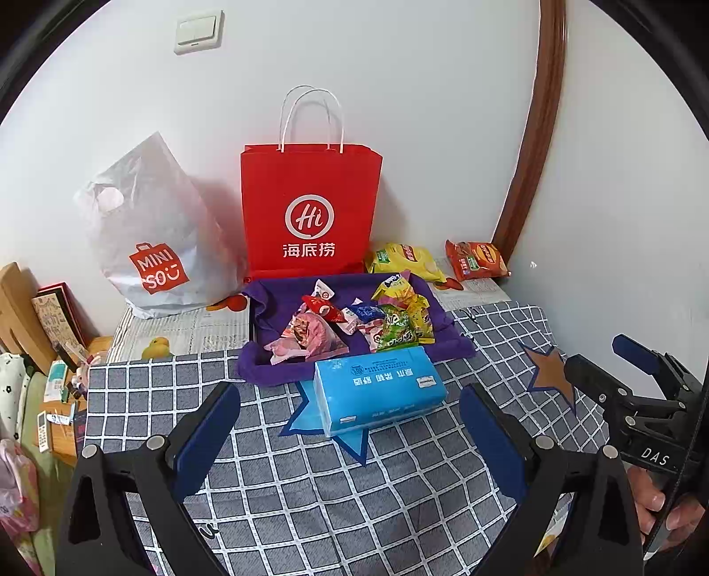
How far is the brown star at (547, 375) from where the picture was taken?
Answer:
~41.7cm
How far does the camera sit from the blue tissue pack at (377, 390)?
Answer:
~31.3cm
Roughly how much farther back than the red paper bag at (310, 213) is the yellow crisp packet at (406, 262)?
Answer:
~14.7cm
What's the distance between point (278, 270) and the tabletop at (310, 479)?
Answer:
~36.5cm
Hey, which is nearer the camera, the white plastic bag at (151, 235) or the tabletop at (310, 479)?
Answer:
the tabletop
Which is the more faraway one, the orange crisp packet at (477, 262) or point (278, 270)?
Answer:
the orange crisp packet at (477, 262)
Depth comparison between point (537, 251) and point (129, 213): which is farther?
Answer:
point (537, 251)
